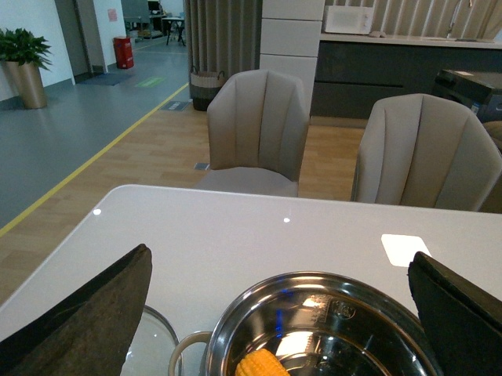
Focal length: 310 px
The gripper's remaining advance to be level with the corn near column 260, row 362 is 4.8in.
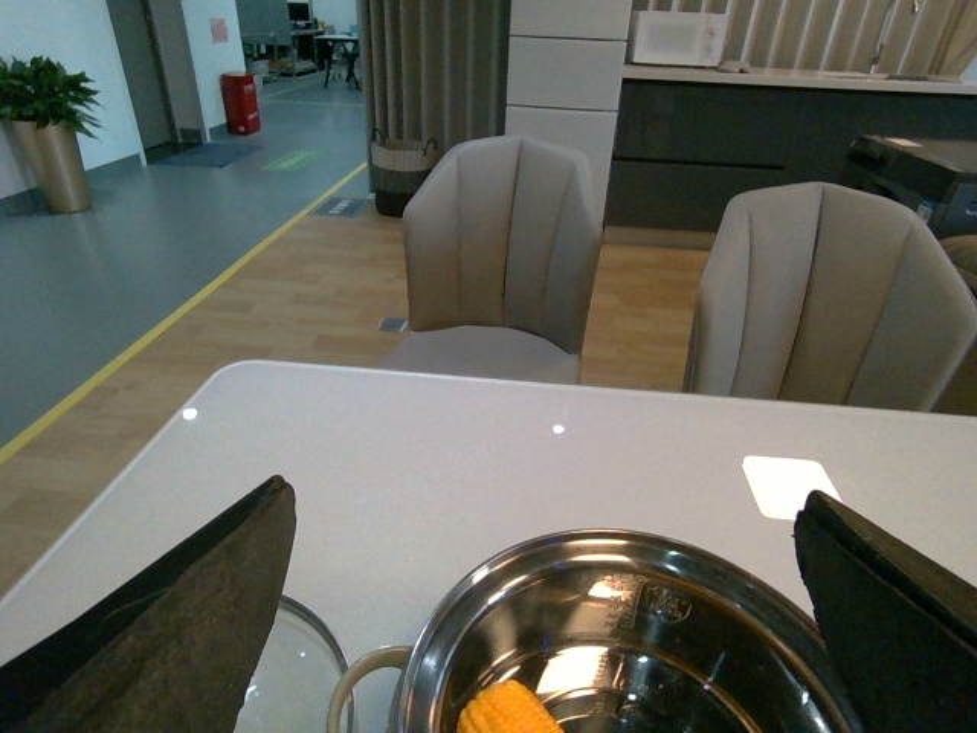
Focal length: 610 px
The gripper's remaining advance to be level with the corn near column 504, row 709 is 4.8in.
